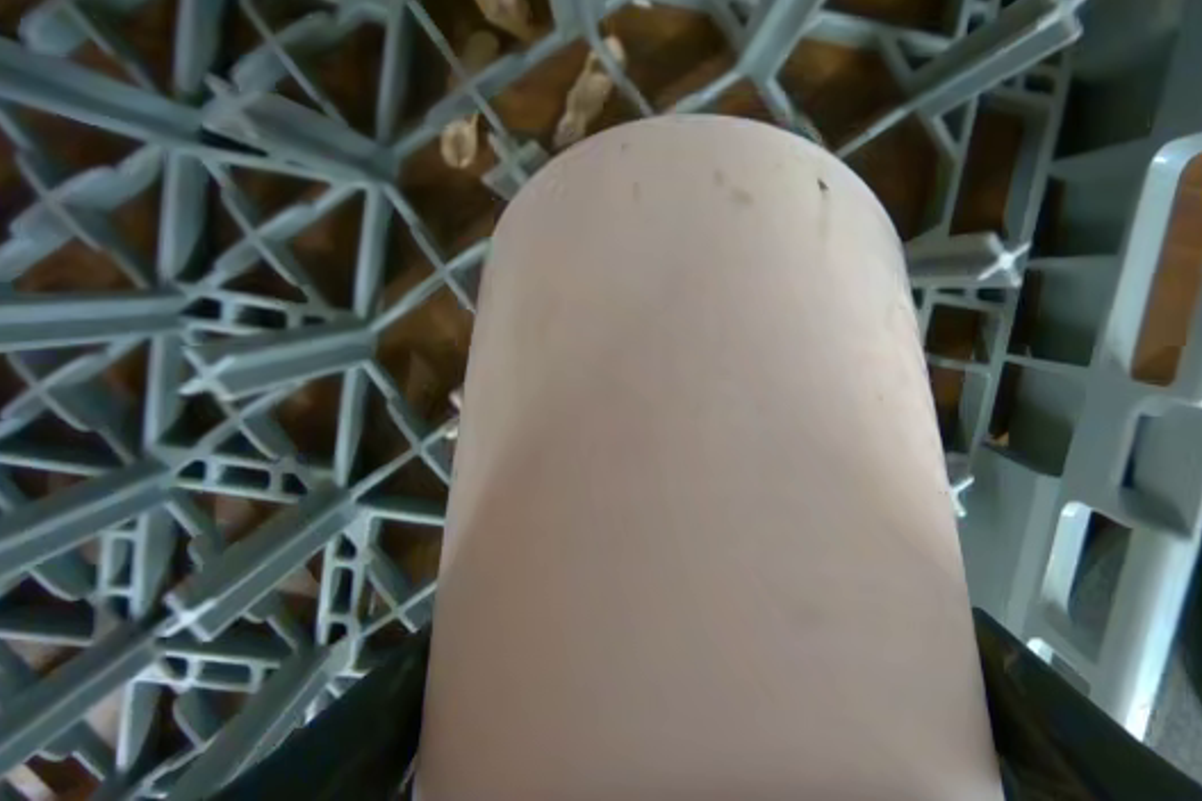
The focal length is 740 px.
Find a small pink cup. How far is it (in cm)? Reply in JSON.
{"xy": [693, 440], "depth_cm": 7.0}
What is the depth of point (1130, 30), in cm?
20.2
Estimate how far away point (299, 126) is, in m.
0.174
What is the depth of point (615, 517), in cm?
6.6
